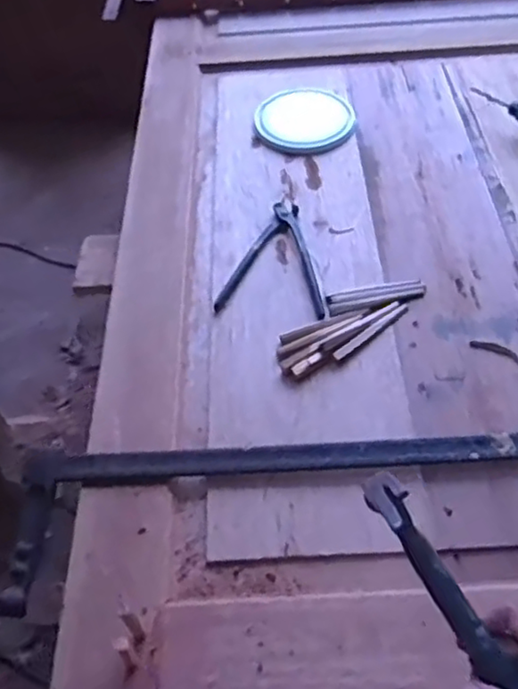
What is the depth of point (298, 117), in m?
1.172
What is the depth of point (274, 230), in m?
0.962
